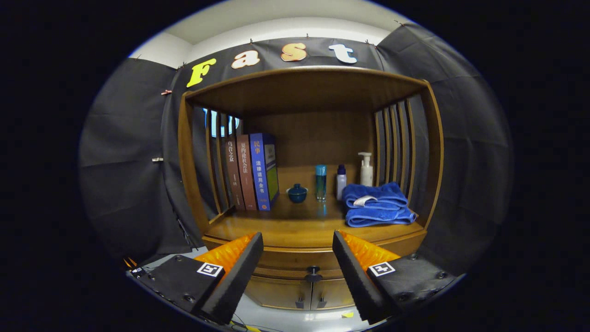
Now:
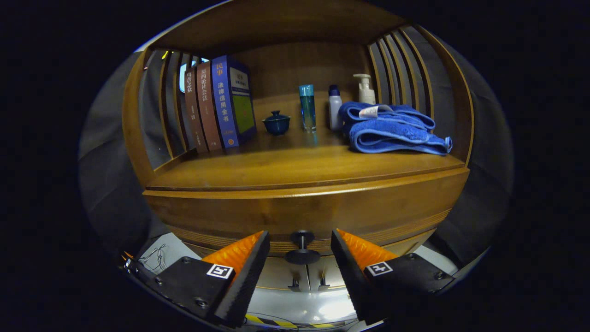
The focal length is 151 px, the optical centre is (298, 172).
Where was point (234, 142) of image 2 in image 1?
[266, 207]
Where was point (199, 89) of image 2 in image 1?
[240, 161]
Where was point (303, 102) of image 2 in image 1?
[318, 179]
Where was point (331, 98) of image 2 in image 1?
[338, 177]
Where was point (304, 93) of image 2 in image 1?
[319, 172]
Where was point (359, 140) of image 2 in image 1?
[351, 220]
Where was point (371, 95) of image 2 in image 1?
[370, 171]
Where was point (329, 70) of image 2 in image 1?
[340, 146]
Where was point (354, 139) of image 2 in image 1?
[348, 220]
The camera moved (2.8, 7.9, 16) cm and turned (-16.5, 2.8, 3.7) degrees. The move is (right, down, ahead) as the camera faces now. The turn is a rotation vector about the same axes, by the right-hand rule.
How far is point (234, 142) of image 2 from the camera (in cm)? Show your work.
In image 1: (266, 207)
Lens distortion: too large to triangulate
Depth by eye ≈ 32.8 cm
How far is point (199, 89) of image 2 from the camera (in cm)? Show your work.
In image 1: (240, 161)
Lens distortion: too large to triangulate
Depth by eye ≈ 24.8 cm
